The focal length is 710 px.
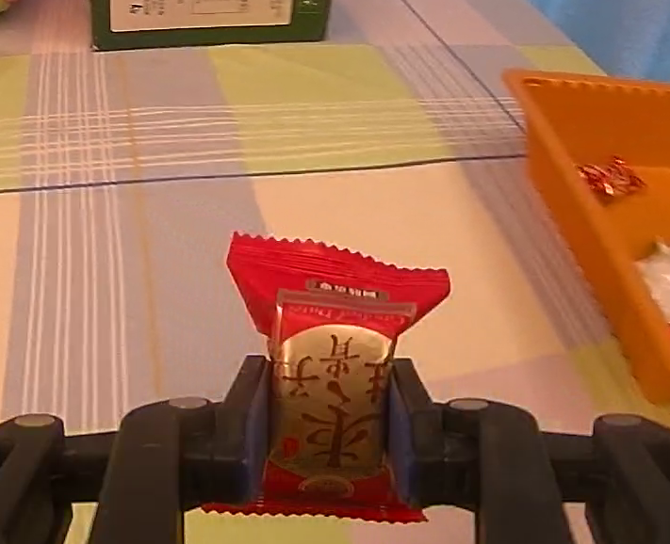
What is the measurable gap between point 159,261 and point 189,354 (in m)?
0.068

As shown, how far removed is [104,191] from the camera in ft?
1.385

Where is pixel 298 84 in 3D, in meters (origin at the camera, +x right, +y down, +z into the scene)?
(-0.029, -0.148, 0.542)

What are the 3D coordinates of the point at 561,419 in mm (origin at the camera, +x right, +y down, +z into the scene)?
(117, 78, 348)

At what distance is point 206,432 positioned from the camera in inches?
4.02

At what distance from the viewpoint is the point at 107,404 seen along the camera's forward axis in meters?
0.318

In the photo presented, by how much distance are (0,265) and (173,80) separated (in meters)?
0.223

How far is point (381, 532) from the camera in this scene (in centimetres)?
29.4

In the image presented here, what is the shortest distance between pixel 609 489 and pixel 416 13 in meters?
0.661

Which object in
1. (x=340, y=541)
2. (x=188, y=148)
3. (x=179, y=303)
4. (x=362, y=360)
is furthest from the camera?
(x=188, y=148)

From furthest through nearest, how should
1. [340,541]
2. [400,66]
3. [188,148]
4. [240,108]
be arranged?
1. [400,66]
2. [240,108]
3. [188,148]
4. [340,541]

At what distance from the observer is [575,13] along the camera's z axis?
0.947m

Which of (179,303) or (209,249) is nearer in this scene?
(179,303)

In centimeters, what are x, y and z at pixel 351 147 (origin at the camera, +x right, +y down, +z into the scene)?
(1.1, -8.8, 49.2)

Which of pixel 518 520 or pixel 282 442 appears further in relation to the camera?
pixel 282 442

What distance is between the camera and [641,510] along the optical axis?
2.92 inches

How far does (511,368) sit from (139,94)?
0.330 m

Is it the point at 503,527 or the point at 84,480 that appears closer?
the point at 503,527

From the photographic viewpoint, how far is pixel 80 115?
47.3 cm

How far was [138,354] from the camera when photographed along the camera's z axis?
0.342 m

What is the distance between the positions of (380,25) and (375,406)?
566 mm

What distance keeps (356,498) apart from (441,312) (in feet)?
0.837

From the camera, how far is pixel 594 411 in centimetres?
35.3
